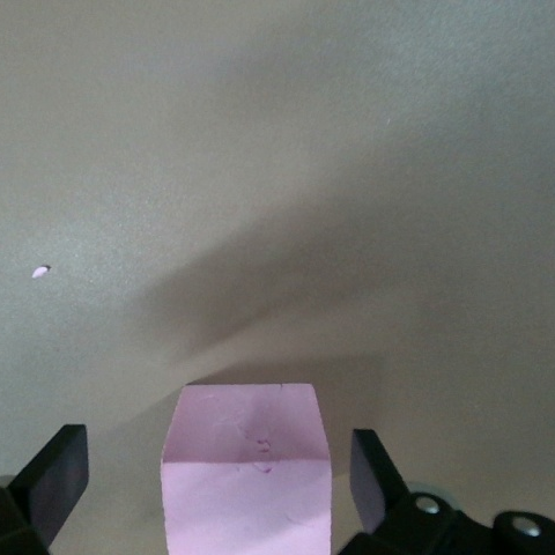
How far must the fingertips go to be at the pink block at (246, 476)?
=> 0.6 inches
